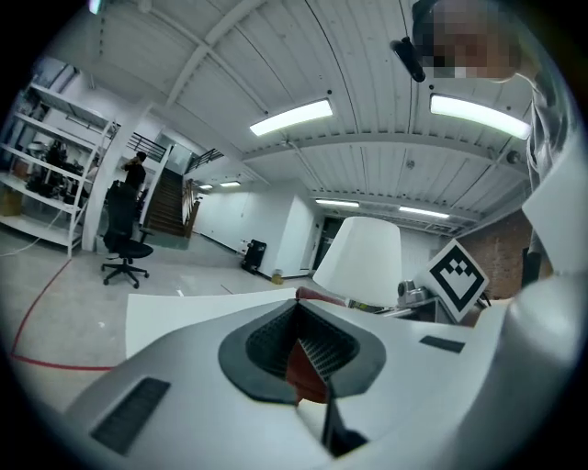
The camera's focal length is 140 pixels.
Tell me how far into the scene pixel (x=267, y=214) sits, measured from the camera. No need to be exact. Tell me briefly.
About 382 cm.
Pixel (x=221, y=283) vs pixel (x=362, y=114), which is nearer the lens? Tell me briefly.
Should be pixel (x=362, y=114).
distance from camera to pixel (x=356, y=172)? No need to be exact. Tell me briefly.
Depth: 265 cm.
Distance of pixel (x=189, y=307) from the lens? No need to be exact. Answer in a sentence.
It's about 34 cm away.
please estimate depth for pixel (x=228, y=123)
No need to be exact. Tell me briefly.
205 cm.
If you stretched a string from pixel (x=189, y=307) straight to pixel (x=267, y=214), how long would it be? No need to be exact. Tell me briefly.
Roughly 359 cm in a straight line.
Report the depth value at pixel (x=393, y=174). No need to be exact. Tell me briefly.
About 229 cm.
Using depth, how far is pixel (x=362, y=114) from pixel (x=393, y=174)? No need to be exact. Answer in a sentence.
My estimate is 145 cm.
